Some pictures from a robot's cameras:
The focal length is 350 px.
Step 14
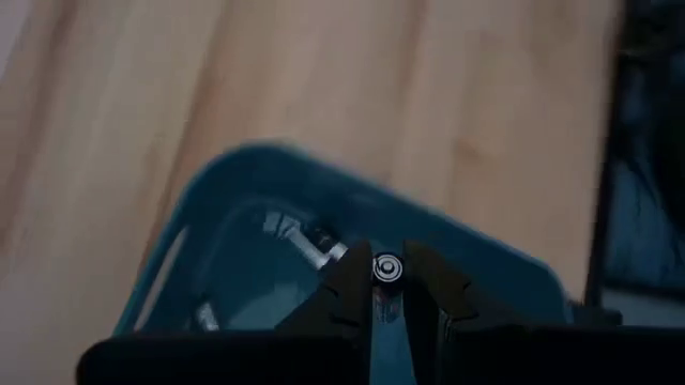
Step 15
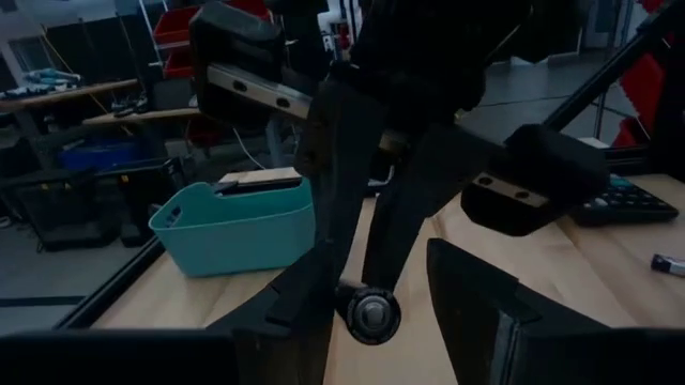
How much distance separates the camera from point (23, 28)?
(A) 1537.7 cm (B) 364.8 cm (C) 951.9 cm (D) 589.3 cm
B
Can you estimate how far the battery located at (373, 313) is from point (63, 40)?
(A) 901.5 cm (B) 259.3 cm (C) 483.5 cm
C
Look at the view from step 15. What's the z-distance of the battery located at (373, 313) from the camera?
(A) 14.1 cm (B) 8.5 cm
B
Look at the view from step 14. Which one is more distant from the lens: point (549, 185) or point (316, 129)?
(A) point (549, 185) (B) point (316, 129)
A
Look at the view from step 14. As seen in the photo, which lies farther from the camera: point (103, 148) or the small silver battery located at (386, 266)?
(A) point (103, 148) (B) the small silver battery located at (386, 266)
A
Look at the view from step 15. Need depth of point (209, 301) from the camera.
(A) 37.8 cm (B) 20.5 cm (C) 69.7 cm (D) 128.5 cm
A
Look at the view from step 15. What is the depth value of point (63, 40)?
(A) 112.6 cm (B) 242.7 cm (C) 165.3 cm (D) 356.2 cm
D
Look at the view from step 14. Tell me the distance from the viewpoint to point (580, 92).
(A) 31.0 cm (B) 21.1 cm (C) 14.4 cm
A
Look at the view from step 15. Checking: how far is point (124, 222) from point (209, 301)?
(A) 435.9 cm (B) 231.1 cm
B
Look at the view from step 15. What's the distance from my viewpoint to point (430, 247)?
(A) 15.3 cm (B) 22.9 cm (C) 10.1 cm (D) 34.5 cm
C
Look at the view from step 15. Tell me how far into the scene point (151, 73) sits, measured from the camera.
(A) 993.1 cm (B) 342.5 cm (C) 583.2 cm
B
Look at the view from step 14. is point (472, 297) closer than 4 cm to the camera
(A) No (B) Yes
A
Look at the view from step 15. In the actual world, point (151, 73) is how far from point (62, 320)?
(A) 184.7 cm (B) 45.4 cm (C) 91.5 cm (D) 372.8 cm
D
